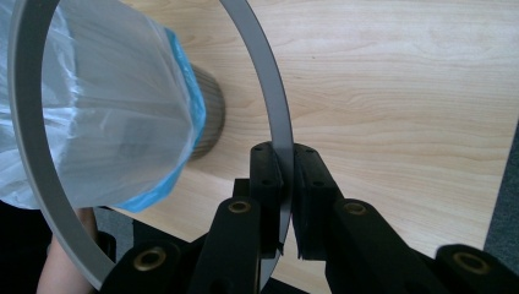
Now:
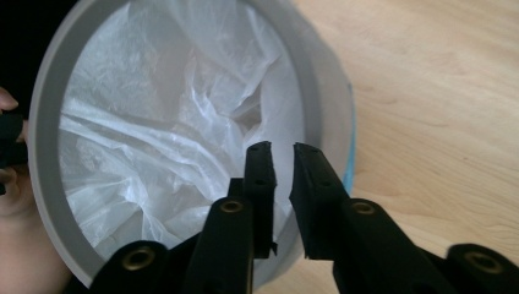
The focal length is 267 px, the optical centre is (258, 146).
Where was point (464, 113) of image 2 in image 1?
[300, 25]
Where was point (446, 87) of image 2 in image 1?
[281, 12]
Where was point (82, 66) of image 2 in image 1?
out of view
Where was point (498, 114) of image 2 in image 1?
[321, 14]
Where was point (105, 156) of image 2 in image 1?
hidden
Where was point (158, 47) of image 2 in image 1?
hidden
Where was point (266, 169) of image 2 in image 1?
on the gripper
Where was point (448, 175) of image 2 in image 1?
[308, 76]
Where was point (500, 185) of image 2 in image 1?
[343, 66]
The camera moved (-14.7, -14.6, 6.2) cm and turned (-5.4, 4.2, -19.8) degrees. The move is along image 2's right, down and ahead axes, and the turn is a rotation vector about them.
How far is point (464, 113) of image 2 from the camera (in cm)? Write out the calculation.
In image 1: (300, 25)
Lens distortion: small
Without the rotation = (300, 25) rotated by (5.4, -4.2, 19.8) degrees = (326, 15)
Shift in x = 326 - 464 = -138 px
Pixels from centre = 326 - 258 = 68 px
Depth = (focal length * move right - pixels from centre * move ahead) / shift = (267 * (-14.7) - 68 * 6.2) / (-138) = (-3924.9 - 421.6) / (-138) = -4346.5 / (-138) = 31.5 cm
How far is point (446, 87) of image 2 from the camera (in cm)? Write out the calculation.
In image 1: (281, 12)
Lens distortion: small
Without the rotation = (281, 12) rotated by (5.4, -4.2, 19.8) degrees = (313, -6)
Shift in x = 313 - 446 = -133 px
Pixels from centre = 313 - 258 = 55 px
Depth = (focal length * move right - pixels from centre * move ahead) / shift = (267 * (-14.7) - 55 * 6.2) / (-133) = (-3924.9 - 341) / (-133) = -4265.9 / (-133) = 32.1 cm
